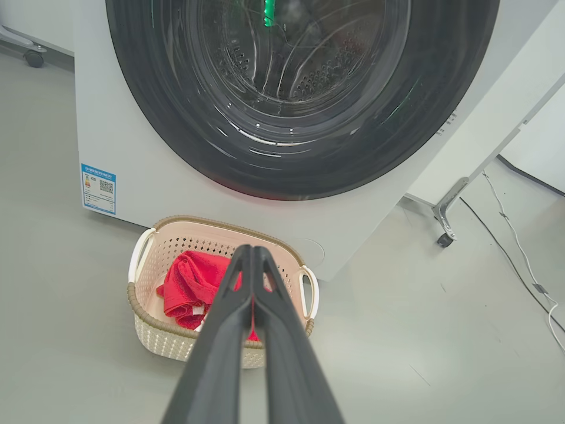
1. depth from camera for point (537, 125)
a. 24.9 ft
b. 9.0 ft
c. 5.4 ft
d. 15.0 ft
b
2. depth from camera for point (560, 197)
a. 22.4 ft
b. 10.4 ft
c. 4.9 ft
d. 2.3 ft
b
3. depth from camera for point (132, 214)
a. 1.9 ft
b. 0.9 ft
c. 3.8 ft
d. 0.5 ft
a
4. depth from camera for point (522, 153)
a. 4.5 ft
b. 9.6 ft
b
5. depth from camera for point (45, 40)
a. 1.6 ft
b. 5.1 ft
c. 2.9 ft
c
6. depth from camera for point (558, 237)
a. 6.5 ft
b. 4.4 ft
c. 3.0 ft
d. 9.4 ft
a
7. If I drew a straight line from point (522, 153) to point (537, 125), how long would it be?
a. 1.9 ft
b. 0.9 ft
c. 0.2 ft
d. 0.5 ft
b
